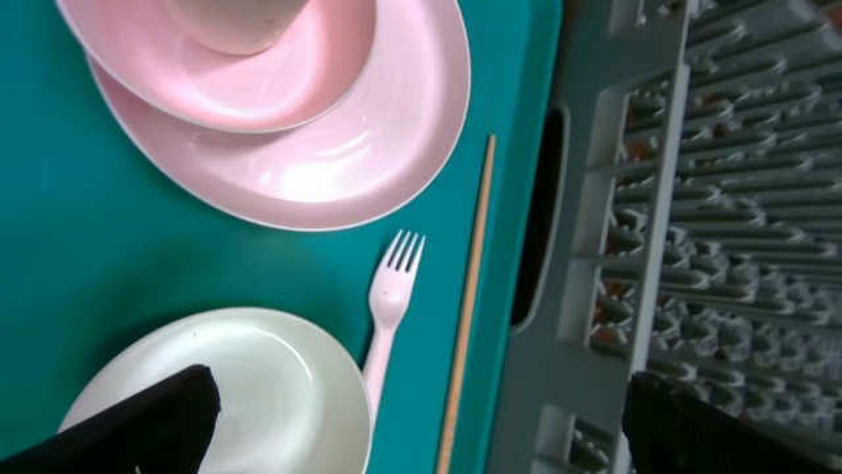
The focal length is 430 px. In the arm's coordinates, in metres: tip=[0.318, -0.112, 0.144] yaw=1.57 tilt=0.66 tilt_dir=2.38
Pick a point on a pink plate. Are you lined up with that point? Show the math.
Pink plate: pixel (320, 177)
Where the gripper would land if lowered vertically: (308, 316)
Gap right in the image ≈ 0.015 m
Gap up in the image ≈ 0.067 m
Image right, in the arm's axes = (cos(yaw), sin(yaw)) = (cos(1.57), sin(1.57)) = (0.001, 1.000)
Image up, in the arm's axes = (-sin(yaw), cos(yaw)) = (-1.000, 0.001)
Move = gap right * image right + gap up * image up = 0.015 * (0.001, 1.000) + 0.067 * (-1.000, 0.001) = (-0.067, 0.015) m
Target = tip + move = (0.318, -0.112) + (-0.067, 0.015) = (0.251, -0.097) m
Length of the move = sqrt((-0.067)^2 + 0.015^2) = 0.069 m
Lined up (within 0.02 m)? 0.069 >= 0.02, so no
